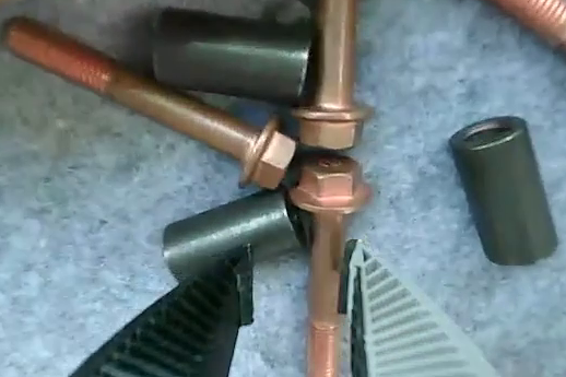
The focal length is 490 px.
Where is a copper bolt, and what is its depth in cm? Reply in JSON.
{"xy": [263, 151], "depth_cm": 10.6}
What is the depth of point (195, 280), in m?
0.107
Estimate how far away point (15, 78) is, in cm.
11.5
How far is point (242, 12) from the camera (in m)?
0.108
